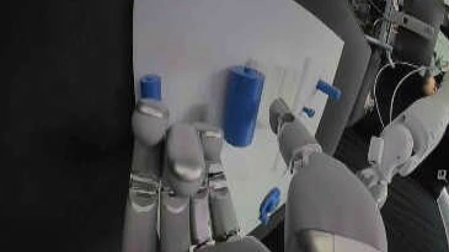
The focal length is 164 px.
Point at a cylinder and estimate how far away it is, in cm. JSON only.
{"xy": [245, 106], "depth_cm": 14.6}
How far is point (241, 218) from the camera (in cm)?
31.1
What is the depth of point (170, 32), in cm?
10.5
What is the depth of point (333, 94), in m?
0.25
